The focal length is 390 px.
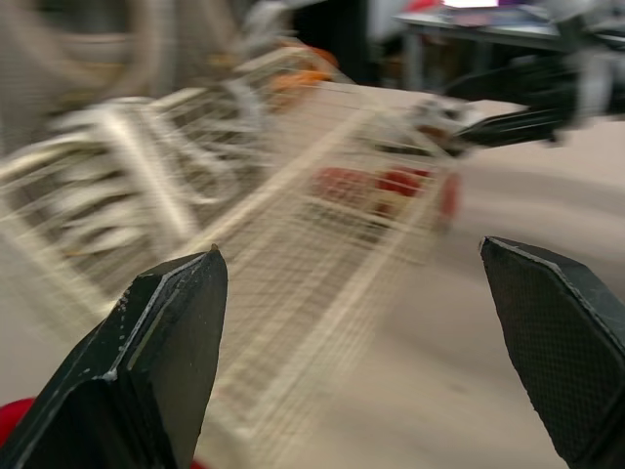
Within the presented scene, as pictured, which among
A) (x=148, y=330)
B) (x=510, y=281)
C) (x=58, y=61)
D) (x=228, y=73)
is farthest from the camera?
(x=228, y=73)

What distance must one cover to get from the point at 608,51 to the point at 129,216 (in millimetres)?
338

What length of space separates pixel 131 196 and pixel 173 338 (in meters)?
0.163

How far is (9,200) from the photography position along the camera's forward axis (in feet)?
0.604

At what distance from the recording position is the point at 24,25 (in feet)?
0.527

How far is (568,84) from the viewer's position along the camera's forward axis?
0.293 metres

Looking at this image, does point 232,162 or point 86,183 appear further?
point 232,162

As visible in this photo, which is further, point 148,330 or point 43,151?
point 43,151

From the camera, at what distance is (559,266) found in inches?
2.86

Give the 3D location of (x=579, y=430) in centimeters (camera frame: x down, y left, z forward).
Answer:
(3.4, -4.5, 6.5)

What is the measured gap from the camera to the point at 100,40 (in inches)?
7.28

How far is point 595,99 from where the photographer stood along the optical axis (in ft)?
0.928

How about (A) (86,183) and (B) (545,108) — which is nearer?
(A) (86,183)

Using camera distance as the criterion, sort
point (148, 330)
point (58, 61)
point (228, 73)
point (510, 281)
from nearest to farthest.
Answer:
point (148, 330) → point (510, 281) → point (58, 61) → point (228, 73)

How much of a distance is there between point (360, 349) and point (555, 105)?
0.243 metres

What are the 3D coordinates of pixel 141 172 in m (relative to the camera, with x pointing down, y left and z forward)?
(-0.029, 0.087, 0.190)

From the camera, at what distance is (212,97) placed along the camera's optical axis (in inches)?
9.83

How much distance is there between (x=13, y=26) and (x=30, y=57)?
13 millimetres

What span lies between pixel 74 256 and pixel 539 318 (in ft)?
0.746

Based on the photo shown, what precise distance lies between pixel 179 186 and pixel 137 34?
3.23 inches

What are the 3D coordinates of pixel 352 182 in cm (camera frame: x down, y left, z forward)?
(-5.3, -3.9, 41.6)

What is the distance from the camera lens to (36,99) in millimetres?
168

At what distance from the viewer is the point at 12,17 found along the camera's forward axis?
159 mm
